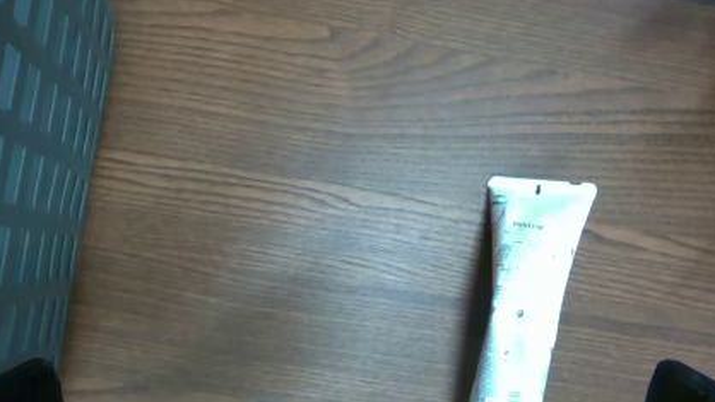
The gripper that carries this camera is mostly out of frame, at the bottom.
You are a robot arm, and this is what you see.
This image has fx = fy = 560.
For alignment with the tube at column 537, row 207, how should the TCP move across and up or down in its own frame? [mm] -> You'd move 138 millimeters to the right and 112 millimeters down.
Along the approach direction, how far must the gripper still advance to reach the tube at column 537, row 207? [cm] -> Approx. 28.4 centimeters.
